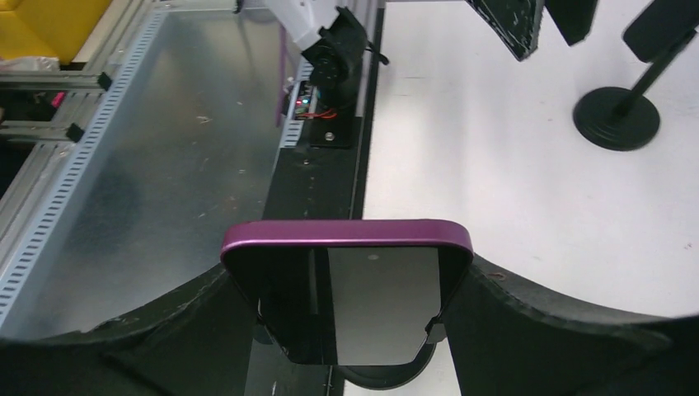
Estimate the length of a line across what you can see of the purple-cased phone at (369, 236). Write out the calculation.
True size ≈ 6.4 cm
Edges: (224, 240), (468, 234)
Size in the image = √((468 - 224)² + (240 - 234)²) = 244 px
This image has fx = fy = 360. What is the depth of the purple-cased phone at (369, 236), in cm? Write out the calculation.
Depth = focal length × true size / size in the image = 360 × 6.4 / 244 = 9.4 cm
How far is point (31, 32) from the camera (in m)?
1.677
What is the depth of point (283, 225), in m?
0.092
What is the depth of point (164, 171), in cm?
57.1
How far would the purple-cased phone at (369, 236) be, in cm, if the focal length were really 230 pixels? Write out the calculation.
Depth = focal length × true size / size in the image = 230 × 6.4 / 244 = 6.0 cm
